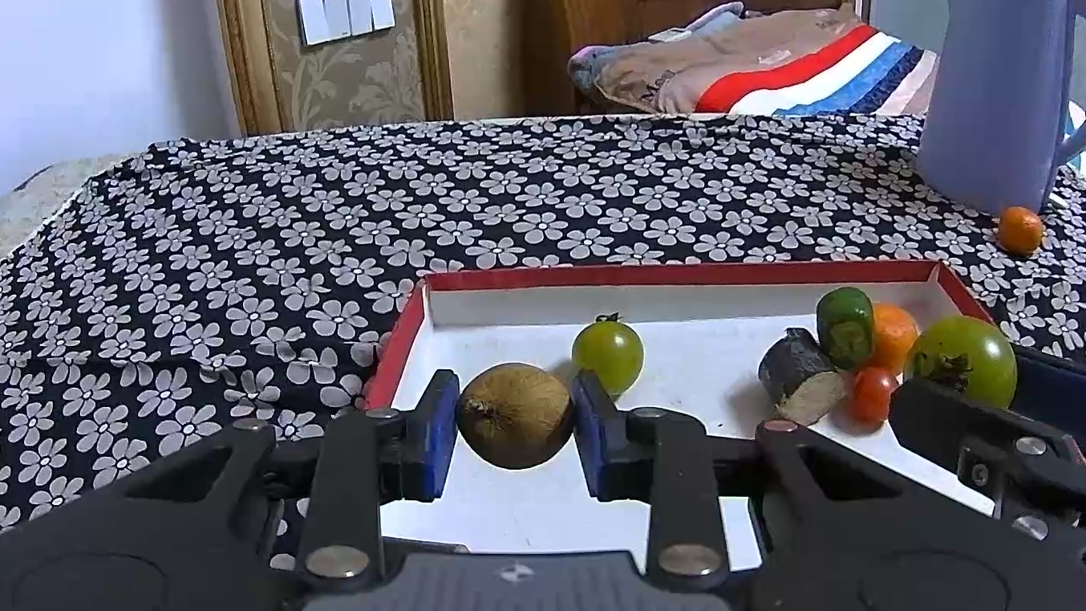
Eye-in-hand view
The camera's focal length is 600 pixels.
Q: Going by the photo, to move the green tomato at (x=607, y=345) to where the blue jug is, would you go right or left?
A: Right.
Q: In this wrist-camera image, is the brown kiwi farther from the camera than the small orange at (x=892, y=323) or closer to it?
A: Closer.
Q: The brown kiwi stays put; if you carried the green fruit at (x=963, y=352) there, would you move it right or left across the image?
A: Left.
